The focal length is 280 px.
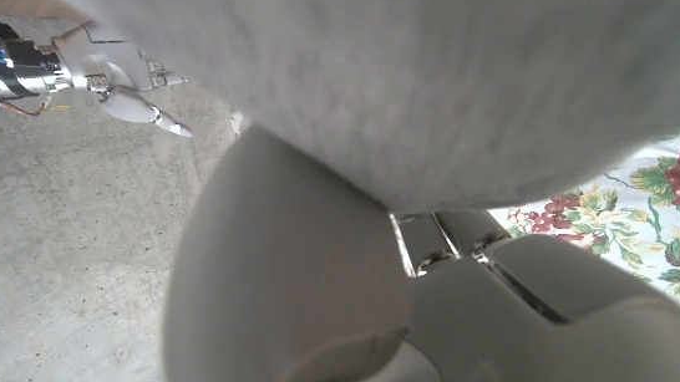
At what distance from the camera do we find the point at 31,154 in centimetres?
70.8

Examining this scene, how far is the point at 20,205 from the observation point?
696 mm

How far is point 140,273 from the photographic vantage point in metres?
0.899

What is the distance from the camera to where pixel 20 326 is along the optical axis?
719 millimetres

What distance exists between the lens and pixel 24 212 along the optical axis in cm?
70.2

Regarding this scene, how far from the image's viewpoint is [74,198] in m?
0.774

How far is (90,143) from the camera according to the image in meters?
0.790
